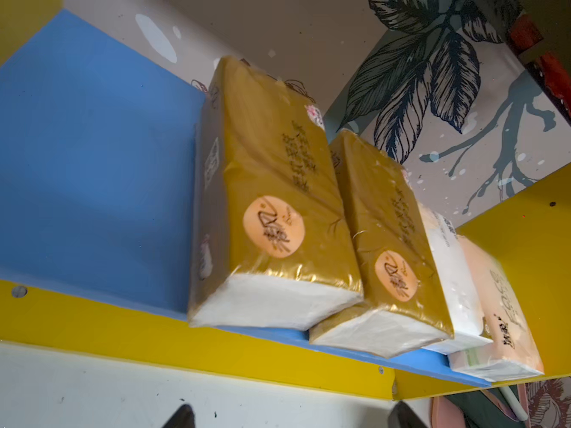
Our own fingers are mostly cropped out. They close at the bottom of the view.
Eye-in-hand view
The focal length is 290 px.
Question: Exercise: find the lateral displacement from the fingertips to the soft gold foil tissue pack located at (400,319). Reply in plain English.
Answer: Close to 6.5 cm to the right.

Question: What is the separation between the fingertips and the white tissue sheet located at (448,255)? Reply in plain English.
Answer: The white tissue sheet located at (448,255) is 23.7 cm away.

Question: Would moving the gripper 10 cm in its pointing direction leave it still before the soft gold foil tissue pack located at (400,319)?
Answer: No.

